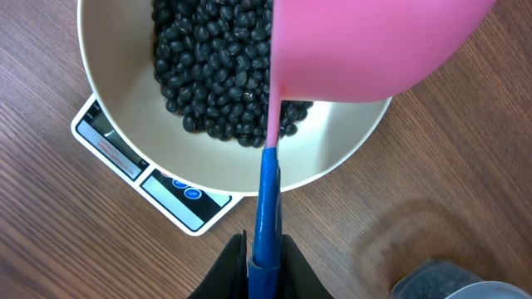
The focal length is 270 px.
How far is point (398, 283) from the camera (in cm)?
28.8
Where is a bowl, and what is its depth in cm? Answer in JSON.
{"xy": [214, 165], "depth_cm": 17.9}
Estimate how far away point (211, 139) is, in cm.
20.2
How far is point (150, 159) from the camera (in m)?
0.15
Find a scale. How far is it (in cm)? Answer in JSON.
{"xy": [193, 207], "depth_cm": 24.7}
